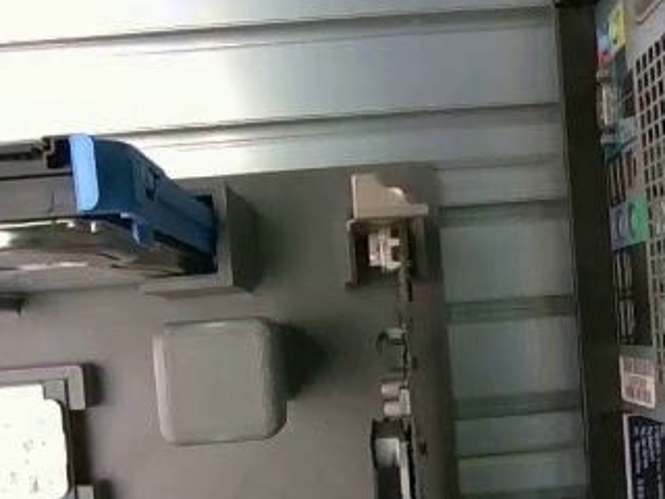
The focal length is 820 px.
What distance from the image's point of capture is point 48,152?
18.8cm

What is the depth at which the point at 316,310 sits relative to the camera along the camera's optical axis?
33.2 cm

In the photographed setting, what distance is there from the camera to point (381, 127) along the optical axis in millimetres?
341

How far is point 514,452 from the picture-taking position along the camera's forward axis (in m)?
0.325

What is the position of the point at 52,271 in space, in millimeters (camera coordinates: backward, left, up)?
(-271, 90, -8)

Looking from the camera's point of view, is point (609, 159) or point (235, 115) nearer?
point (609, 159)

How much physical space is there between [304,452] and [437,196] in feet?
0.382

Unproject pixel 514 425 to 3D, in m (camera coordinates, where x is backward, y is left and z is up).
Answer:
(-0.326, -0.075, -0.072)

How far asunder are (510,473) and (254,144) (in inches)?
6.71

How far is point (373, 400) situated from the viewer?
32.7 cm

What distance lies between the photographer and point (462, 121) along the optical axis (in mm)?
338

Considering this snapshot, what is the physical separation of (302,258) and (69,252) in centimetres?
13.8

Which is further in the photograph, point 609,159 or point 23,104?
point 23,104

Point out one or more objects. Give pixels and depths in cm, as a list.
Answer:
- CPU (11, 452): 31.5 cm

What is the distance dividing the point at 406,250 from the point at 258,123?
11.3cm

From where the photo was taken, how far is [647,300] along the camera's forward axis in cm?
28.0

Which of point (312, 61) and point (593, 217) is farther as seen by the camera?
point (312, 61)

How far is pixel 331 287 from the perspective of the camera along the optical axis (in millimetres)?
332
